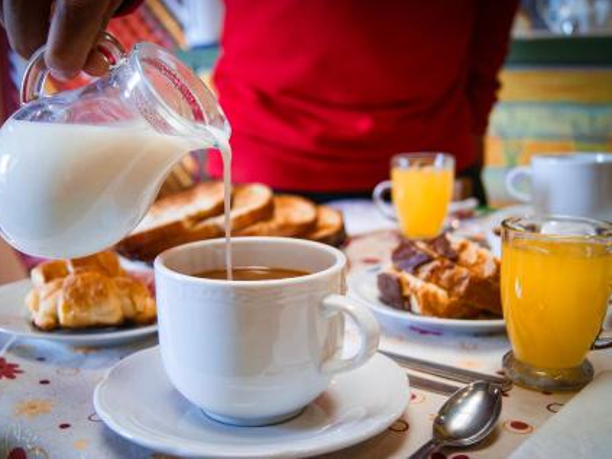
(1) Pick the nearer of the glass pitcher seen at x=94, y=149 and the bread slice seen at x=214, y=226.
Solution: The glass pitcher.
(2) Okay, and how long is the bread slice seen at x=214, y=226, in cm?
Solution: 13cm.
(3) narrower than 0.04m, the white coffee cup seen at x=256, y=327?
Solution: No.
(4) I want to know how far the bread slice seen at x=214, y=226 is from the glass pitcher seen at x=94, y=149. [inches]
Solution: 11in.
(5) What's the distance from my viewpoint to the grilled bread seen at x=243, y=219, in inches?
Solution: 35in.
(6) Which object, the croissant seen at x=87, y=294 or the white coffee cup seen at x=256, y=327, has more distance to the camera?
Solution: The croissant.
